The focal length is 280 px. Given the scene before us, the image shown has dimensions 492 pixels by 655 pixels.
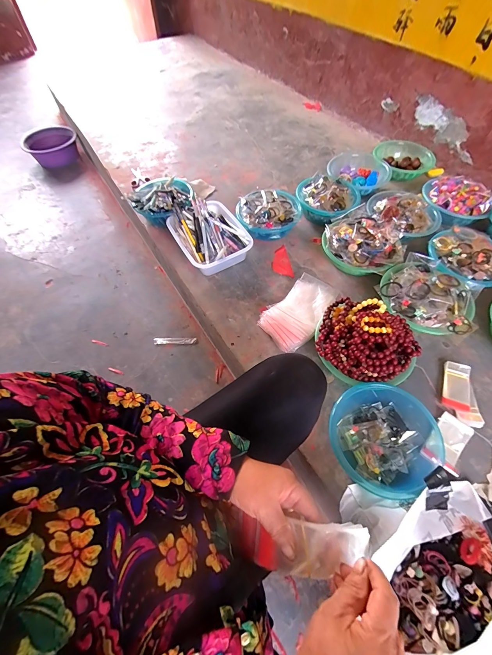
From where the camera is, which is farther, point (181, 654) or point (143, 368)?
point (143, 368)

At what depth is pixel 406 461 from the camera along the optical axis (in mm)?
616

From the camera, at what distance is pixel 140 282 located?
3.781 ft

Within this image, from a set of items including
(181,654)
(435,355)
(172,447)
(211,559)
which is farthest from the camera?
(435,355)

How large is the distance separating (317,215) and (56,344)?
3.434ft

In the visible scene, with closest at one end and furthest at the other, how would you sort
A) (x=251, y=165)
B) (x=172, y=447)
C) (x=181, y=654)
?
1. (x=181, y=654)
2. (x=172, y=447)
3. (x=251, y=165)

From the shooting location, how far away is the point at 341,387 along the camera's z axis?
0.712 metres

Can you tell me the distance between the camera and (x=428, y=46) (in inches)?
40.13

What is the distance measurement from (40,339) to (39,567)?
1.086 meters

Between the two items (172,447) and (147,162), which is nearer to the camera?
(172,447)

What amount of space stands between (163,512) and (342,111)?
1.789 meters

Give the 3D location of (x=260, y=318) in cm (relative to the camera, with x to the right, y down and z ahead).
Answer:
(4.0, -2.6, 79.3)

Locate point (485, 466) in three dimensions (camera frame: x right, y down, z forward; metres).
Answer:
(0.530, 0.309, 0.619)

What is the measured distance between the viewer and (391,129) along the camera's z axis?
128.7 centimetres

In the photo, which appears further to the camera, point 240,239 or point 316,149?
point 316,149

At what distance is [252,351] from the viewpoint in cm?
77.5

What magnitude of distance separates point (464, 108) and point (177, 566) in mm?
1535

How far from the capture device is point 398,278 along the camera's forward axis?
79.0 cm

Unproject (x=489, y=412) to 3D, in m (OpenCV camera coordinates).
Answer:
(0.587, 0.205, 0.675)

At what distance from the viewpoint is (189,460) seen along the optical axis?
0.324 meters

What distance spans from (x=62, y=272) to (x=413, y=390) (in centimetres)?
138.4

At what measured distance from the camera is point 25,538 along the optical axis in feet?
0.538

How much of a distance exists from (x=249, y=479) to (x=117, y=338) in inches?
33.94
